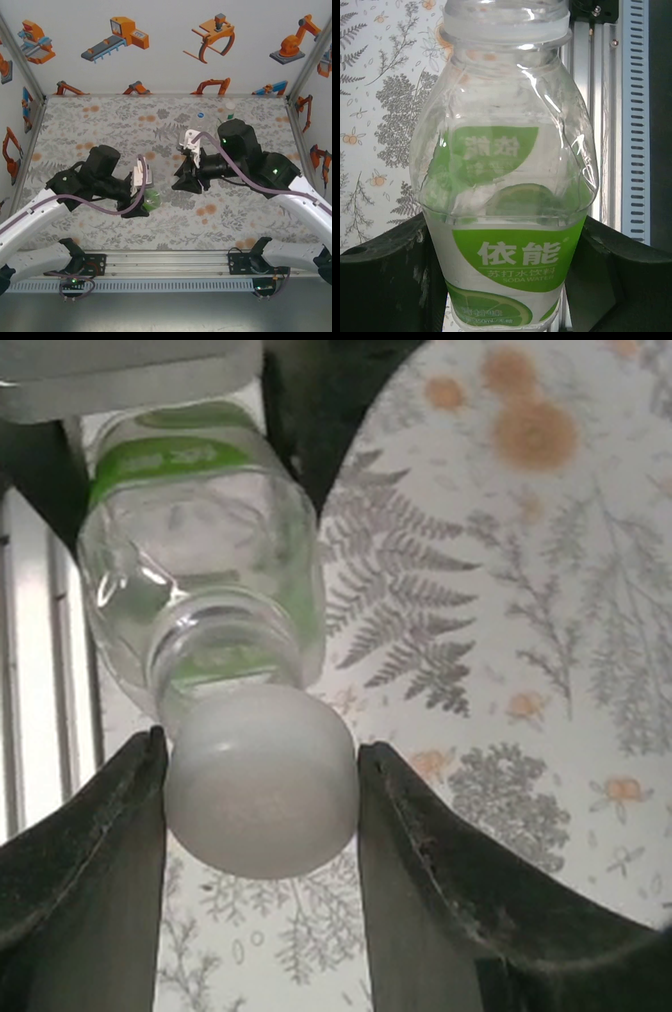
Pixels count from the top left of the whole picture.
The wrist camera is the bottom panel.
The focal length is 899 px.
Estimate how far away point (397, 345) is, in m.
0.182
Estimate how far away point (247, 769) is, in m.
0.137
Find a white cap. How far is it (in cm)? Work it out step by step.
Pixel: (260, 787)
Edges: (262, 684), (262, 878)
Apparent span = 878 − 684 = 194 px
True span ≈ 3.2 cm
Distance = focal length × true span / apparent span = 899 × 3.2 / 194 = 14.8 cm
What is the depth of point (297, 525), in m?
0.213
